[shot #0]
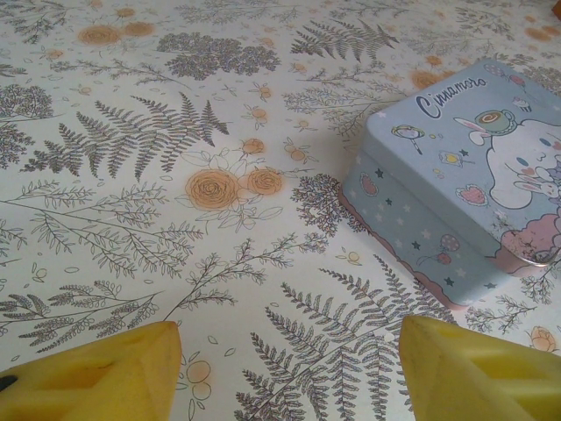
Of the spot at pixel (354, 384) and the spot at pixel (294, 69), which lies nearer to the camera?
spot at pixel (354, 384)
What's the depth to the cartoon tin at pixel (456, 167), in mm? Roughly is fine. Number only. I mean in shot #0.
203
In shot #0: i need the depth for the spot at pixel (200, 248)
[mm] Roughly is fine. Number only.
231
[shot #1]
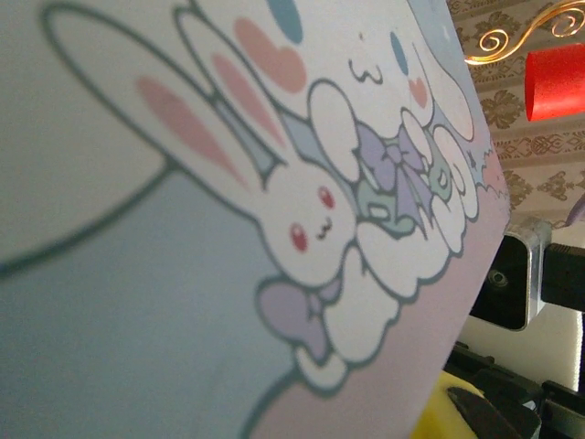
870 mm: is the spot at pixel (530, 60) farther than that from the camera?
no
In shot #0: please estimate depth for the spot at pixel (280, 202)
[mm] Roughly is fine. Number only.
263
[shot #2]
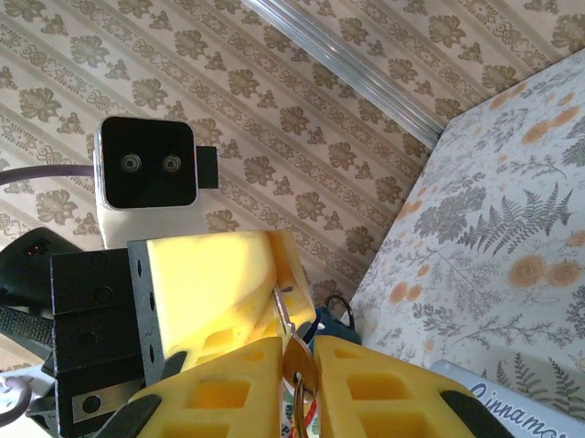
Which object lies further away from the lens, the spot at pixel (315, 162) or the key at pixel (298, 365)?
spot at pixel (315, 162)
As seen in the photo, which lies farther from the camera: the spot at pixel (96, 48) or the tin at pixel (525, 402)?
spot at pixel (96, 48)
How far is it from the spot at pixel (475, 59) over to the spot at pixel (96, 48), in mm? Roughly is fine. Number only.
733
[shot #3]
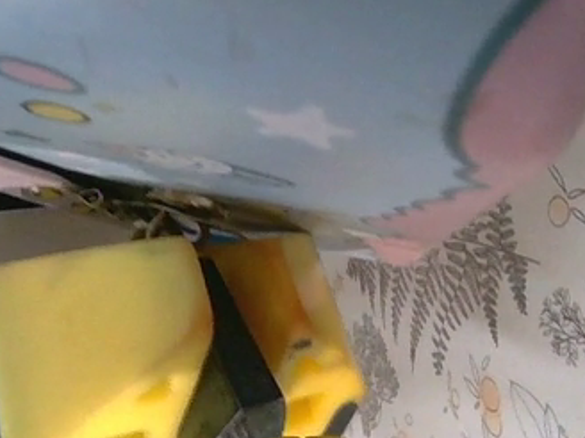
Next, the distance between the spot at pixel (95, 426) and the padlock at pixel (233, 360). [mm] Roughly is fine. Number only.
20
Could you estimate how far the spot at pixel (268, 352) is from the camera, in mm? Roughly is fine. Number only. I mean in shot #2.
80
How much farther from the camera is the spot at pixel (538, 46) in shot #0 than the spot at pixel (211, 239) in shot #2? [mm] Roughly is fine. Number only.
401
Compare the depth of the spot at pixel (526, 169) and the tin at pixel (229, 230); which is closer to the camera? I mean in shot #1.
tin at pixel (229, 230)
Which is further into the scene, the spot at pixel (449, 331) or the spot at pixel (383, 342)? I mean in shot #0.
spot at pixel (383, 342)
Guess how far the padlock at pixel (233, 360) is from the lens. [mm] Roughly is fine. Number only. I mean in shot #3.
100
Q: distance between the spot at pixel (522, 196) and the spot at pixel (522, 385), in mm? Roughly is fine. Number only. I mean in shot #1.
547
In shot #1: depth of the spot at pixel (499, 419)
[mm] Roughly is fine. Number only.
55
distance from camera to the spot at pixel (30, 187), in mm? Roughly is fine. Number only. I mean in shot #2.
657
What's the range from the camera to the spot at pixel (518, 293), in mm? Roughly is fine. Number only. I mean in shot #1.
136
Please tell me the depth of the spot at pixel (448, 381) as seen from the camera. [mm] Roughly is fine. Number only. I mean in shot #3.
237
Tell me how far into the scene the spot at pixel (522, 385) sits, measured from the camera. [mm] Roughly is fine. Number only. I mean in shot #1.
138
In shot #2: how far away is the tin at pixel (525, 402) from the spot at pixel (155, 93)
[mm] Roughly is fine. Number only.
759
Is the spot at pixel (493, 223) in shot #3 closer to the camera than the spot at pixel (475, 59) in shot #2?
yes
